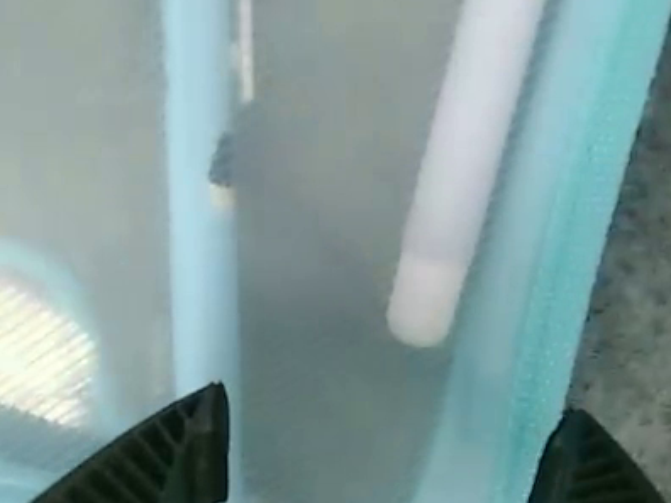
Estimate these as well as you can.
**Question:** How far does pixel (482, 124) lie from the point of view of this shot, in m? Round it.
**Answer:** 0.14 metres

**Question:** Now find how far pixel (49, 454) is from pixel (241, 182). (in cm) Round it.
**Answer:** 7 centimetres

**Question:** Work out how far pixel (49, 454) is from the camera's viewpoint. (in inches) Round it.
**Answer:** 6 inches

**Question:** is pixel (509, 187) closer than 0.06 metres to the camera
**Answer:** No

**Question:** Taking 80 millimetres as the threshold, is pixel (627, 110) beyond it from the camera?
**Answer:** Yes

